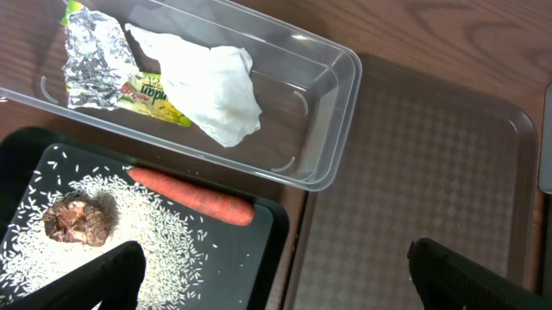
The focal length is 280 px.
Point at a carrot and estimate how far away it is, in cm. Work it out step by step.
Position in the image: (221, 206)
Edges: (131, 176), (253, 217)
Size in pixels = √((253 - 131)² + (217 - 176)²) = 129 px
Real size ≈ 13.1 cm
Depth = focal length · real size / size in pixels = 280 · 13.1 / 129 = 28.4 cm
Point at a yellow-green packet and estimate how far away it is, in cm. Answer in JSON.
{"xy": [142, 98], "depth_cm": 28.9}
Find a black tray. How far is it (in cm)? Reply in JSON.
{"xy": [246, 255], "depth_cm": 30.7}
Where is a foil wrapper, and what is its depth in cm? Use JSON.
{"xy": [100, 67], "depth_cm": 28.1}
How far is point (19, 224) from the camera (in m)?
0.272
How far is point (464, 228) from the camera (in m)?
0.358
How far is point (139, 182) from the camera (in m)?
0.287
